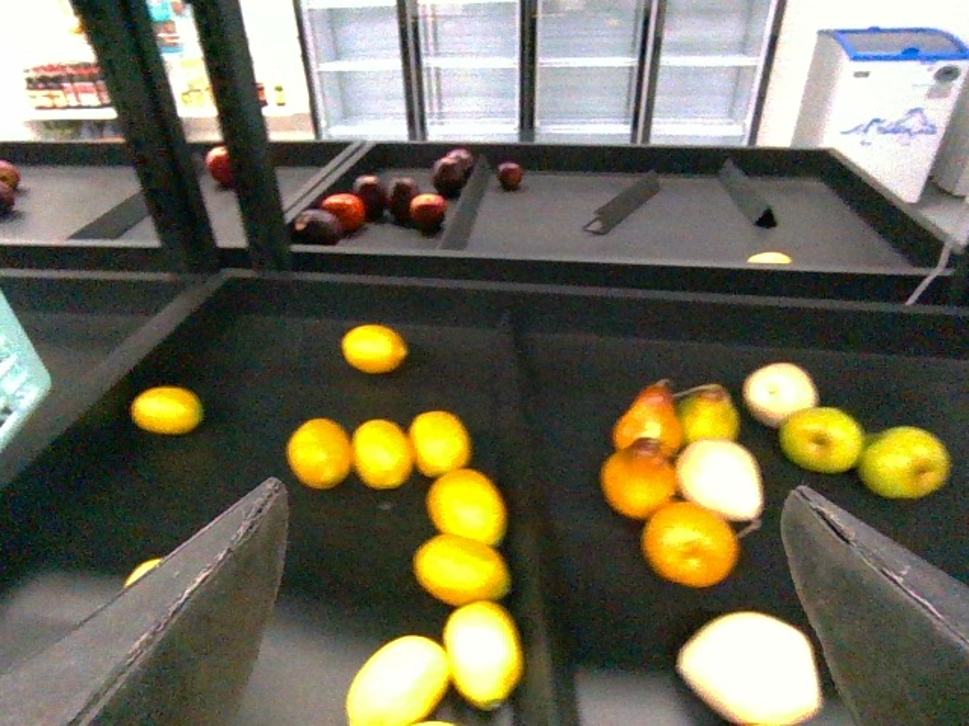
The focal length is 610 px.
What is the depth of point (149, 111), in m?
0.822
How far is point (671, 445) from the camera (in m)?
0.655
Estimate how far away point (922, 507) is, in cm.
61.7
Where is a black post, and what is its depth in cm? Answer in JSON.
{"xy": [118, 26], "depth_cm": 76.6}
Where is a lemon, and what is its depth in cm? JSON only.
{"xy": [167, 409], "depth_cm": 74.1}
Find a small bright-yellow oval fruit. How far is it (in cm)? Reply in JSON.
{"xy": [374, 348], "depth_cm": 84.5}
